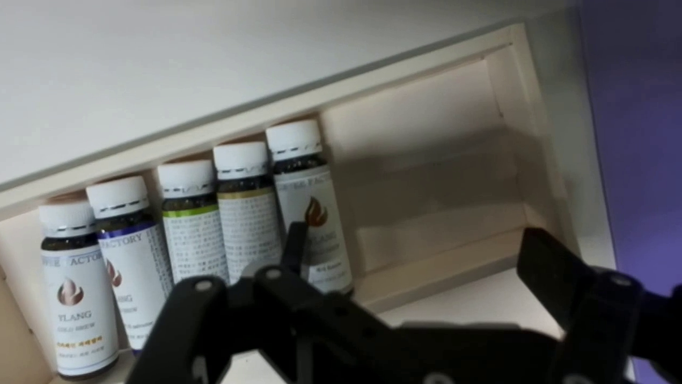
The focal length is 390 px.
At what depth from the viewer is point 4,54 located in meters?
0.17

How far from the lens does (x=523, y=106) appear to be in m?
0.17

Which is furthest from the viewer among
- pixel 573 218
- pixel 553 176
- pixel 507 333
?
pixel 573 218

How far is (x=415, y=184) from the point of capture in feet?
0.60

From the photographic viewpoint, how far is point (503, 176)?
0.18 meters

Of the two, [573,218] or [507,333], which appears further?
[573,218]

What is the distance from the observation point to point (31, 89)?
176mm

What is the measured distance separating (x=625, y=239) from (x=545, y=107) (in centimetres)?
7.6

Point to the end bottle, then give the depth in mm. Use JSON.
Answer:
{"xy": [314, 197], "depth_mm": 167}

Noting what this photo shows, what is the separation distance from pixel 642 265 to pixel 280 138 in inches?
7.26

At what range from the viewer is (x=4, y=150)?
0.18m

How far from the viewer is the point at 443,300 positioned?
0.19 m

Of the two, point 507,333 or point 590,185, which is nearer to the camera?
point 507,333

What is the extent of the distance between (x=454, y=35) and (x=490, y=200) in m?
0.08

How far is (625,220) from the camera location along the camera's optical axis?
0.19m

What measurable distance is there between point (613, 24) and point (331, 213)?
149 mm

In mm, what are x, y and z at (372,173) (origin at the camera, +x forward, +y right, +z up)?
(183, 14, 9)

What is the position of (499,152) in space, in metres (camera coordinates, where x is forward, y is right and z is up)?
(0.182, 0.073, 0.018)
